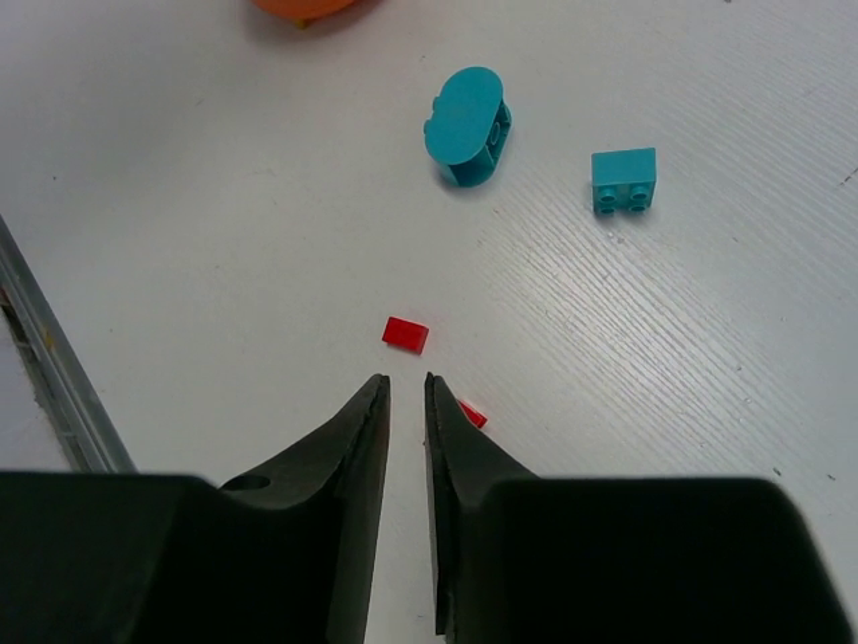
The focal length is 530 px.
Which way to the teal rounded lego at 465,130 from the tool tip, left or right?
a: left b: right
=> b: right
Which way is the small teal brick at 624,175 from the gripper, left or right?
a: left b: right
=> b: right
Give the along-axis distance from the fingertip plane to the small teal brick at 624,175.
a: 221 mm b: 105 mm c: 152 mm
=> c: 152 mm
